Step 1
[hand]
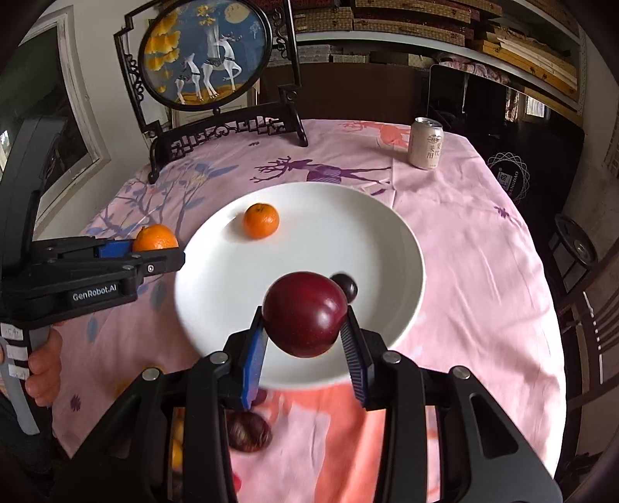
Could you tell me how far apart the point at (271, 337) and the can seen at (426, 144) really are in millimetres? 407 mm.
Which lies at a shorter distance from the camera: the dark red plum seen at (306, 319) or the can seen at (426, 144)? The dark red plum.
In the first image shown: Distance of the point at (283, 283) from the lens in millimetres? 111 mm.
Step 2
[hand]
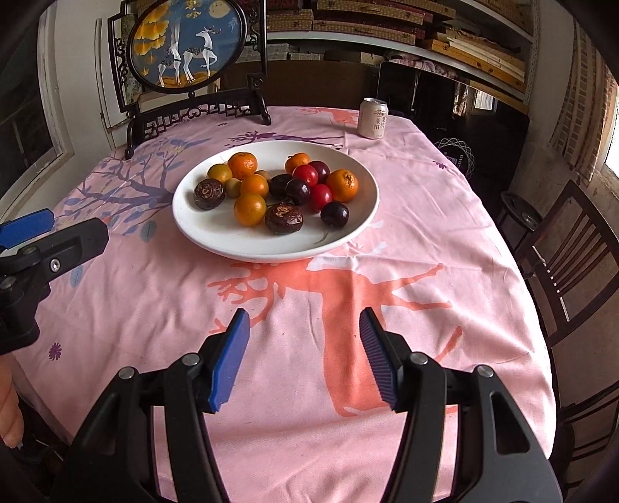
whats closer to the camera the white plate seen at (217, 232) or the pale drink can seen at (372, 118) The white plate.
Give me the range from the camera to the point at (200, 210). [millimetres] 275 mm.
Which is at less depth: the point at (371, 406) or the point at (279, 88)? The point at (371, 406).
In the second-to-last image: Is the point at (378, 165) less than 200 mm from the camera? Nope.
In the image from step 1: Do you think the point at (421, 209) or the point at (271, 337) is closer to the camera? The point at (271, 337).
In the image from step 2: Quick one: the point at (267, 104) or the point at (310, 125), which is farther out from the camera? The point at (267, 104).
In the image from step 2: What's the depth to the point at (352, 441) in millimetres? 120 mm.
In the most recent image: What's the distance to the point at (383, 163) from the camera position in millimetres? 387 mm.
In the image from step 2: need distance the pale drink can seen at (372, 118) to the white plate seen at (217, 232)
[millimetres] 412 mm.
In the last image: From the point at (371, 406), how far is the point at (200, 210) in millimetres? 277 mm.
